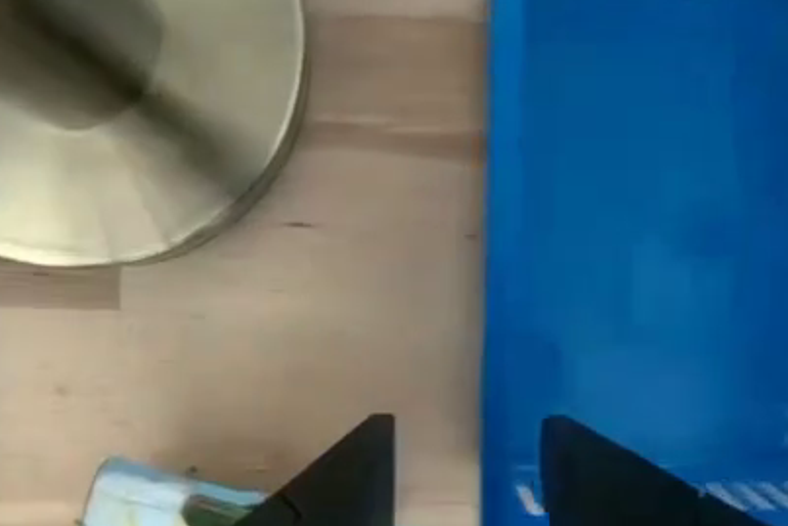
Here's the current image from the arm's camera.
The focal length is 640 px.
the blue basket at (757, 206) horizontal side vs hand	Right.
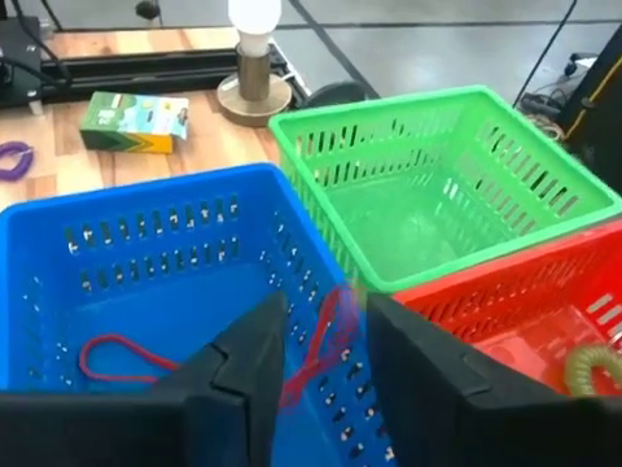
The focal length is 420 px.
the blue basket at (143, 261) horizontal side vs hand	Left.
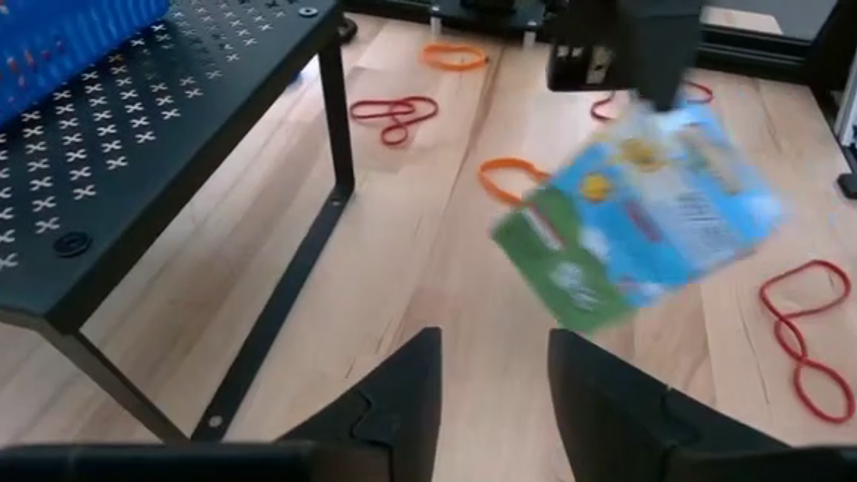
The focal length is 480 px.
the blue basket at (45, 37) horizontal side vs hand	Left.
